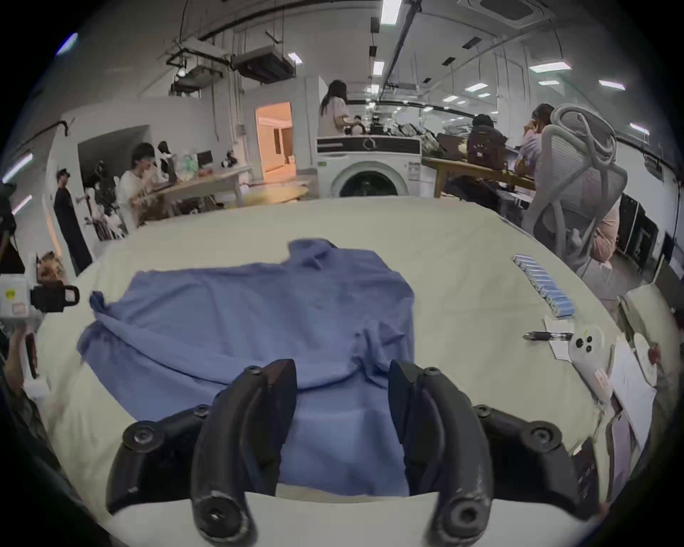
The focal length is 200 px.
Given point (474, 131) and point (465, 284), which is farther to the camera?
point (474, 131)

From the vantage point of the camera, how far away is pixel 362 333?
0.729ft

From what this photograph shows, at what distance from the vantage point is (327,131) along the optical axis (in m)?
1.78

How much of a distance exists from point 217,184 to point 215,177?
0.08m

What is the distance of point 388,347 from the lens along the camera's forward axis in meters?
0.20

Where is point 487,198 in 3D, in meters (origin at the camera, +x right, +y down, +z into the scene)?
(1.278, -0.659, 1.395)

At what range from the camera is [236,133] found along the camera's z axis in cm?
425.7

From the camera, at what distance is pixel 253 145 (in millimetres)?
4798

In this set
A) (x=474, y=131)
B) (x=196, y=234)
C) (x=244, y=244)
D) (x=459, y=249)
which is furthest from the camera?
(x=474, y=131)

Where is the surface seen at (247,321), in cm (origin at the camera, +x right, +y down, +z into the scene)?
(-12.7, 6.4, 24.8)

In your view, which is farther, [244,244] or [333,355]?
[244,244]

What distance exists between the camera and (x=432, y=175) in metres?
1.03

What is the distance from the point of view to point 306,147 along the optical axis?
4997 mm

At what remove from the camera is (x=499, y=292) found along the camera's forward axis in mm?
283

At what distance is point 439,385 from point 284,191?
192.3 cm

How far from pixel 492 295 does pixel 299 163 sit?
614.8cm

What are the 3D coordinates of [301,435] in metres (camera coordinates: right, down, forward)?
(-0.035, 0.141, 0.137)

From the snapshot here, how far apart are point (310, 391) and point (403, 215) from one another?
1.859 feet

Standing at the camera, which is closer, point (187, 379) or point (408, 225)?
point (187, 379)

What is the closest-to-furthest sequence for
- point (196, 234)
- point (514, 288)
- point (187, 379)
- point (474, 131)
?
point (187, 379), point (514, 288), point (196, 234), point (474, 131)

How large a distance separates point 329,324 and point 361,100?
312.94 inches

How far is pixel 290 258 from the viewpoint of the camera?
0.33 metres

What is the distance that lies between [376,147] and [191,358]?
1.14 metres
